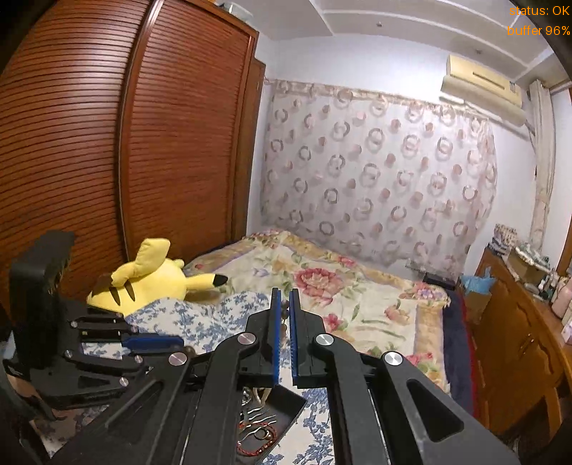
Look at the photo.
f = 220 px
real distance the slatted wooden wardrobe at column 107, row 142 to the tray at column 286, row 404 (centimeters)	98
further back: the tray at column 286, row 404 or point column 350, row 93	point column 350, row 93
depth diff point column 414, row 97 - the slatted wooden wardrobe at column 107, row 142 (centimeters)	81
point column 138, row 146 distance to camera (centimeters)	69
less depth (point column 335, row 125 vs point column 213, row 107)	point column 213, row 107
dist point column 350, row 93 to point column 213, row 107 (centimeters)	135
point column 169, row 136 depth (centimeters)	81
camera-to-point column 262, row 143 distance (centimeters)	216
